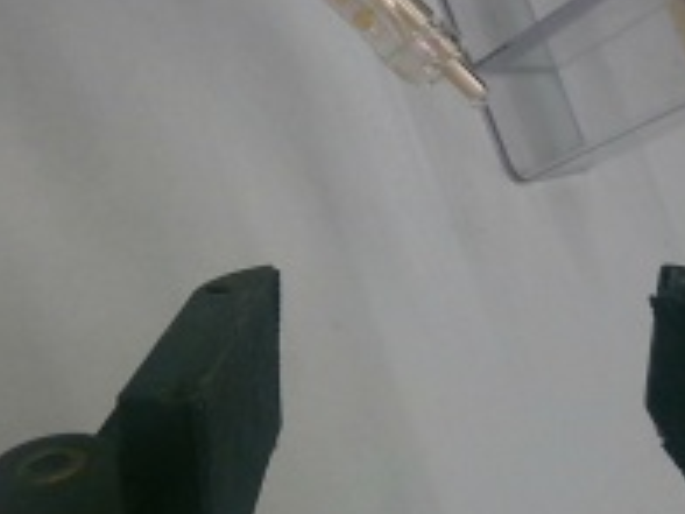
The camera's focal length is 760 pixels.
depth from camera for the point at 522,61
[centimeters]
24.7

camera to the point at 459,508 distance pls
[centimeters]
19.5

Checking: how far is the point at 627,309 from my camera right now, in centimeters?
27.5

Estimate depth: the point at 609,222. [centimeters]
28.8

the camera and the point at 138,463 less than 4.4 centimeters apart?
no

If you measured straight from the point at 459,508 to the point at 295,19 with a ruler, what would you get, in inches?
5.6

